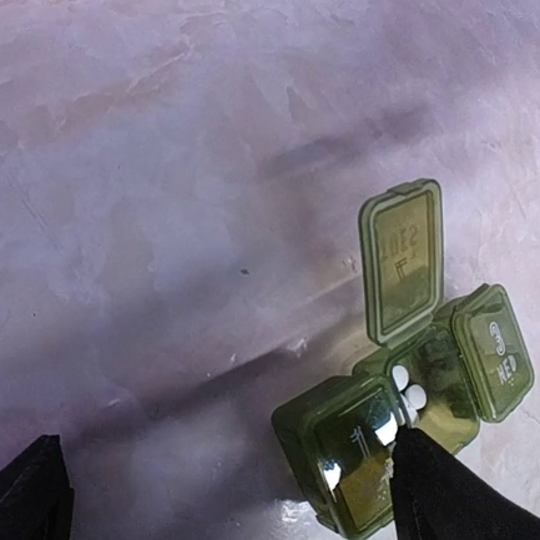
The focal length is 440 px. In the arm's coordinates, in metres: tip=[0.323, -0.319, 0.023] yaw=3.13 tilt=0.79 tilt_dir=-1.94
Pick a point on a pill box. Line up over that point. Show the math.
Pill box: pixel (460, 347)
Going straight down, the gripper lands at: (210, 447)
Offset right in the image: about 0.071 m
Offset up in the image: about 0.023 m
Image right, in the arm's axes = (cos(yaw), sin(yaw)) = (cos(3.13), sin(3.13)) = (-1.000, 0.012)
Image up, in the arm's axes = (-sin(yaw), cos(yaw)) = (-0.012, -1.000)
Move = offset right * image right + offset up * image up = 0.071 * (-1.000, 0.012) + 0.023 * (-0.012, -1.000) = (-0.071, -0.022) m
Goal = tip + move = (0.323, -0.319) + (-0.071, -0.022) = (0.252, -0.341) m
Distance to move = sqrt((-0.071)^2 + (-0.022)^2) = 0.074 m
Lined up before moving (within 0.02 m)? 0.074 >= 0.02, so no
